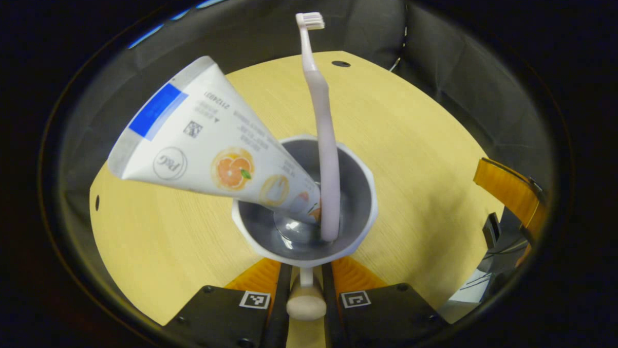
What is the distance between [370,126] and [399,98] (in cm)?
16.6

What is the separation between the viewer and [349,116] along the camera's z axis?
0.283 meters

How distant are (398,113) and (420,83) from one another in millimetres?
503

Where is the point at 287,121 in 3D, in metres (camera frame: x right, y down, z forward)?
(-0.037, -0.106, 0.274)

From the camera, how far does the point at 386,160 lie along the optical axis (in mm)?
235

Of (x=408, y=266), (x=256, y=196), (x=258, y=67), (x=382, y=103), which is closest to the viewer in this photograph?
(x=256, y=196)

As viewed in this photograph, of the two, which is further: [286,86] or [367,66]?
[367,66]

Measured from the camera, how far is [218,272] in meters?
0.156

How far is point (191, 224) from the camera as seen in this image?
186 mm

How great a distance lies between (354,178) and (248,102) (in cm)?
32.0

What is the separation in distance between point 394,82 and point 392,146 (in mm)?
299

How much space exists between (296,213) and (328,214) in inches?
0.71

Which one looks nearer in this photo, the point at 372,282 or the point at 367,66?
the point at 372,282

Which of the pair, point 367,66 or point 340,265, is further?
point 367,66

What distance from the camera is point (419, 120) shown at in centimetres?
27.9

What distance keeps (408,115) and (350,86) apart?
0.160 metres

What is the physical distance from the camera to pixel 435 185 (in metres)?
0.210

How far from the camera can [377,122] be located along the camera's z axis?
10.90 inches

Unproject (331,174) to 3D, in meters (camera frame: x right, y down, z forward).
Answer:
(0.012, 0.000, 0.087)

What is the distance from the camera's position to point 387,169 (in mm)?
227

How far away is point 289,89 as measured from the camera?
0.324m

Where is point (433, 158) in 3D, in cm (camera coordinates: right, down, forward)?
(23.0, -3.5, 23.4)

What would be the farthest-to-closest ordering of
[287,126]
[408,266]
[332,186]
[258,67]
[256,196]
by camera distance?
[258,67], [287,126], [408,266], [332,186], [256,196]
